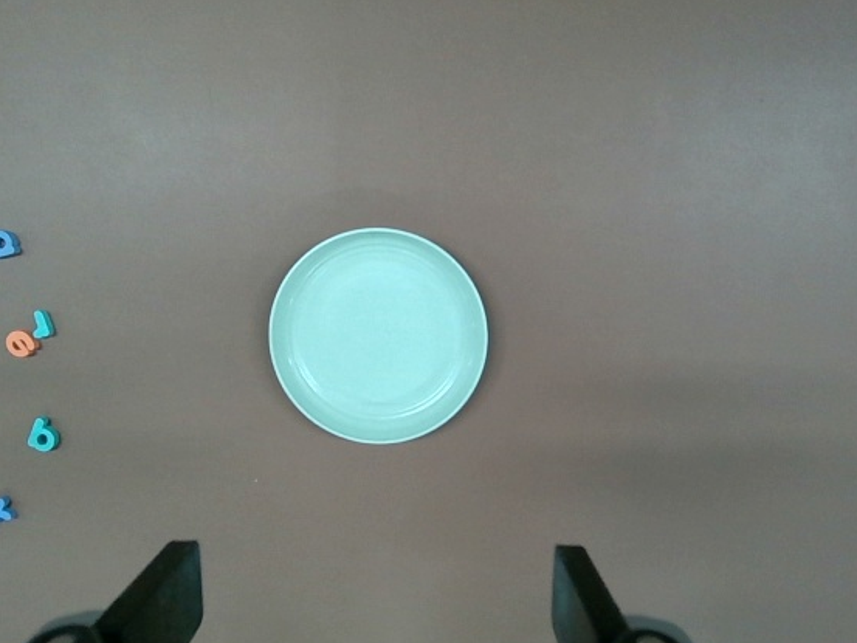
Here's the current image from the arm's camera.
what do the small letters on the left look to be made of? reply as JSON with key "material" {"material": "plastic or foam"}
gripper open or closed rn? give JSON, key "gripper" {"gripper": "open"}
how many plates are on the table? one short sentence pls There is one plate.
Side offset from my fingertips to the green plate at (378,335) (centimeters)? left by 2.6
